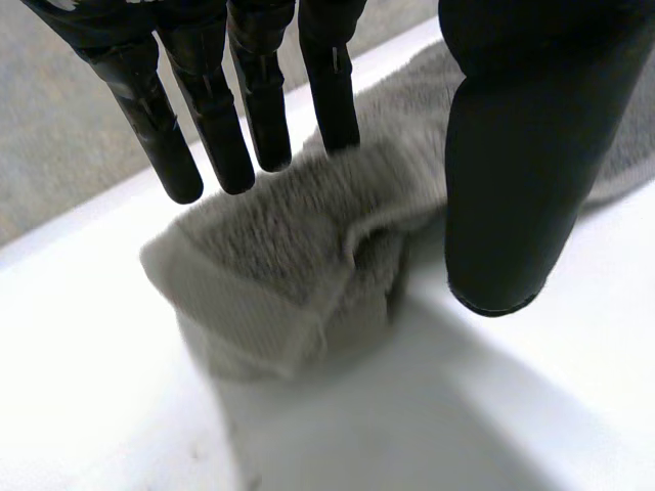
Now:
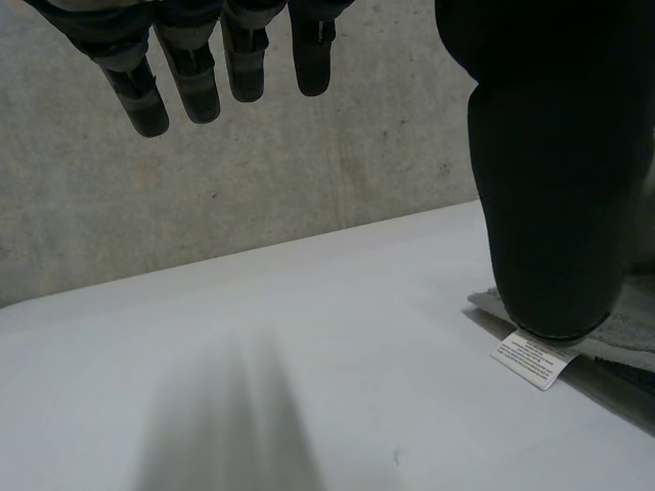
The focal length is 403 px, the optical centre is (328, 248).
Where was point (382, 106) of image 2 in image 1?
out of view
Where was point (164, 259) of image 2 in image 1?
[118, 171]
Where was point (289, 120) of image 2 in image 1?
out of view
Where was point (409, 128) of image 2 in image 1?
out of view
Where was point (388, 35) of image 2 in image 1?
out of view
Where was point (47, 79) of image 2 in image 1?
out of view
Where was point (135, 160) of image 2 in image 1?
[39, 67]
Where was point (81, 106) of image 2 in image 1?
out of view
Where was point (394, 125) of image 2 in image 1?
out of view
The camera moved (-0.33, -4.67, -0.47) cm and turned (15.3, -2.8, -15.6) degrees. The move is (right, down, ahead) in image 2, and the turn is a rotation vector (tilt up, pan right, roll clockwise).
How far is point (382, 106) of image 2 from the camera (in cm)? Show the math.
Same point in image 1: out of view, so can't triangulate
Depth by eye ≈ 69.7 cm
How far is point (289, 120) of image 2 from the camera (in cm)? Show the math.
Same point in image 1: out of view, so can't triangulate
Depth by eye ≈ 65.8 cm
